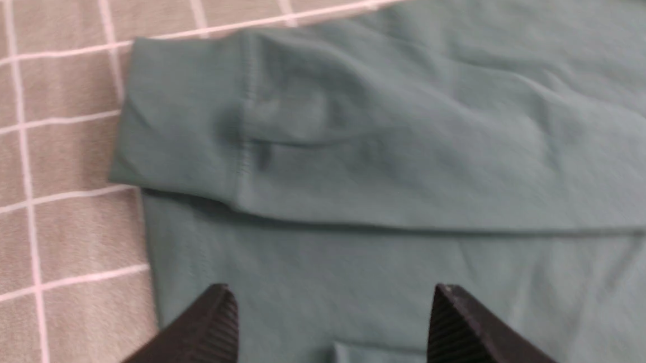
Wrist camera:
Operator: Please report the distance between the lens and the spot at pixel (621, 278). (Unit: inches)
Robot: 9.2
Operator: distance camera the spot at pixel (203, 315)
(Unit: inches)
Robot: 3.8
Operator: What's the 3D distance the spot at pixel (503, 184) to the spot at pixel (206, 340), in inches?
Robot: 7.4
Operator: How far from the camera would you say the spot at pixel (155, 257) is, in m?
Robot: 0.223
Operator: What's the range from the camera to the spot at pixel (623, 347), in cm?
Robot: 22.3
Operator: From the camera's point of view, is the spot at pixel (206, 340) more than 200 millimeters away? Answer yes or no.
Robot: No.
